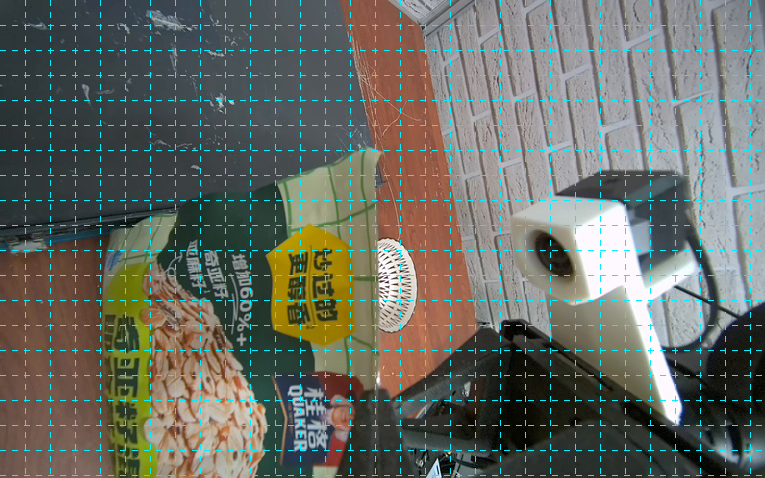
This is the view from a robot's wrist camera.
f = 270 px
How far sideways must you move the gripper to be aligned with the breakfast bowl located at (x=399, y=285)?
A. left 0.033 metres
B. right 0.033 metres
B
